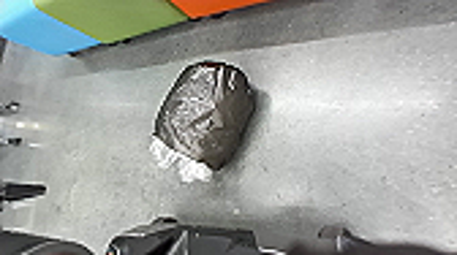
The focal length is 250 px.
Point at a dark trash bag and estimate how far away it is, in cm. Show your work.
Location: (208, 109)
Endpoints: (186, 153), (230, 65)
Size in the image = sqrt((230 - 186)^2 + (153 - 65)^2) = 98 px
Physical size: about 29.8 cm
Depth = focal length * physical size / size in the image = 250 * 29.8 / 98 = 76.0 cm
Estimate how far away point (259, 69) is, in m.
0.889
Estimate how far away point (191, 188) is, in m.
0.946
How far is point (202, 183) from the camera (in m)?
0.923
